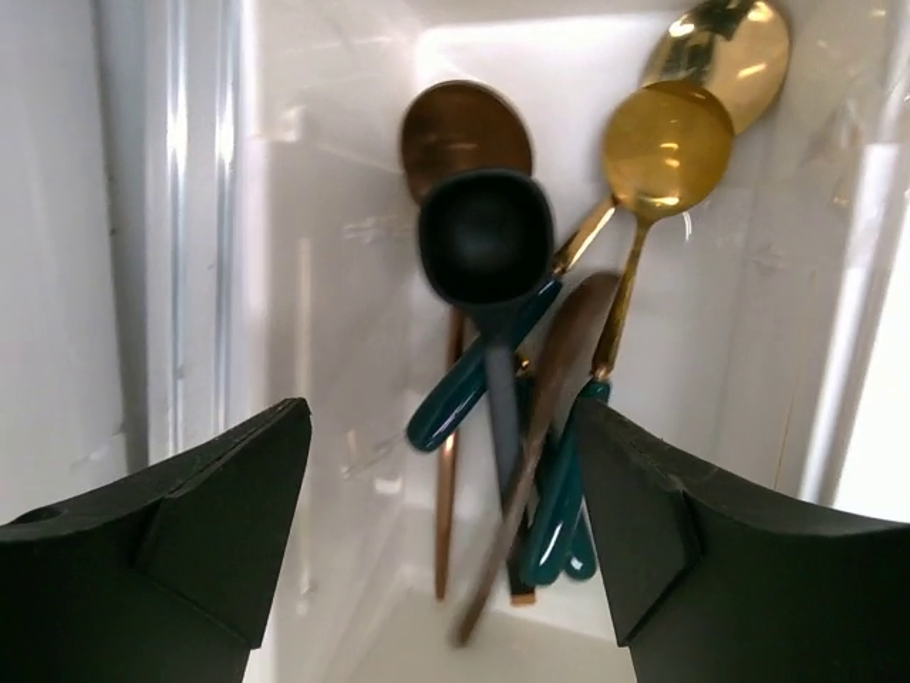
### To carry the teal handle at 459,390 over to the gold spoon at 728,46, should the arm head toward the left side of the frame?
no

### If the gripper moved a little to the right in this view, would it get closer to the gold spoon at 728,46?
yes

